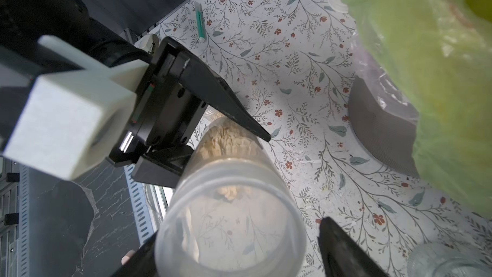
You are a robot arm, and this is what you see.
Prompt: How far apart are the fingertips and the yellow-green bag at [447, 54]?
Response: ~121 mm.

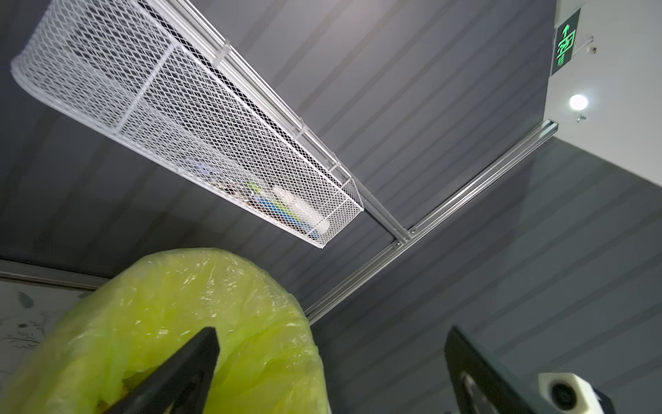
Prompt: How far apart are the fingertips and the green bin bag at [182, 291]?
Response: ~262 mm.

